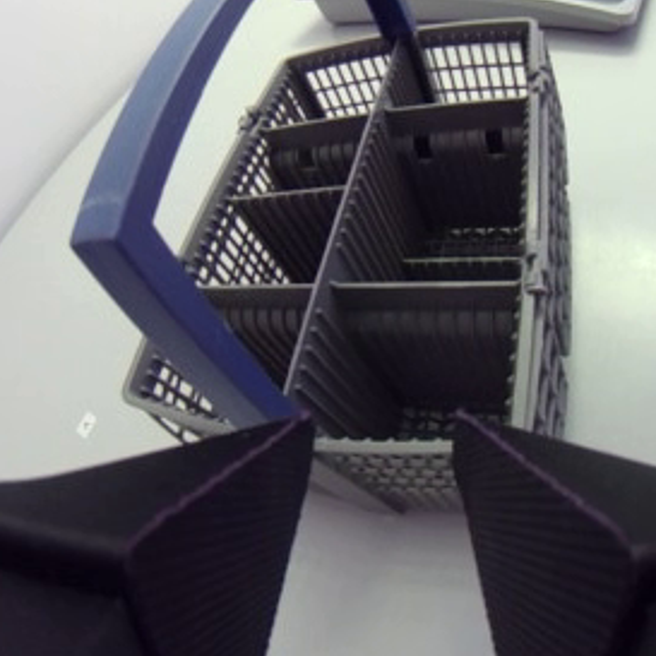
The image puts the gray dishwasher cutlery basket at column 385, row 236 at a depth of 24.5 cm.
